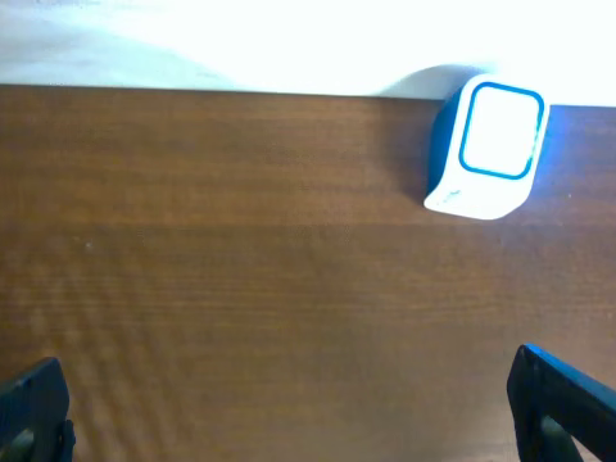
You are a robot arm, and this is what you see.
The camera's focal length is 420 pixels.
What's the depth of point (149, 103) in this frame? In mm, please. Around 434 mm.
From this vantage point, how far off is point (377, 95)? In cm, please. Around 48.4 cm.
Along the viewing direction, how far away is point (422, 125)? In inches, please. Around 19.1 in.
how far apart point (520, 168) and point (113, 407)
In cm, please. Around 44.1 cm.
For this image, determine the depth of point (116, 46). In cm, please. Around 37.4 cm.
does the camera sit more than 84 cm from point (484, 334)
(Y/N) N.
